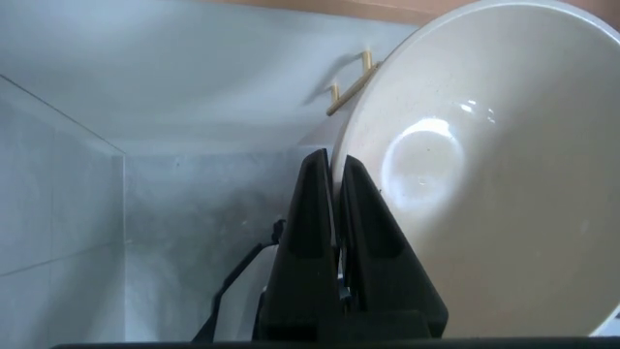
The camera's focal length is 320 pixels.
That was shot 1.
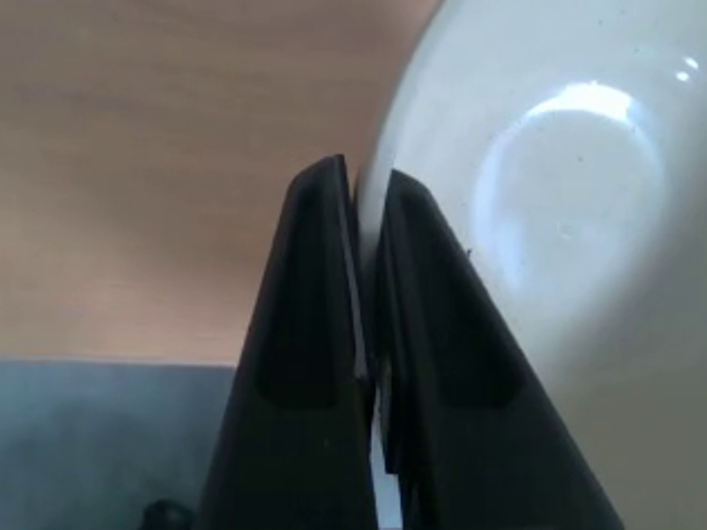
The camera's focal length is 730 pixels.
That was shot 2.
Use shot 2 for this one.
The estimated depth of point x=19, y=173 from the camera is 17 centimeters.
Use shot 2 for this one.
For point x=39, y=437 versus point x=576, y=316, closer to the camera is point x=576, y=316.
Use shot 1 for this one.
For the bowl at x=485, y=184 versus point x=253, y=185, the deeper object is point x=253, y=185.
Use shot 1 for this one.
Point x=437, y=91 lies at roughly 14 centimeters from the camera.
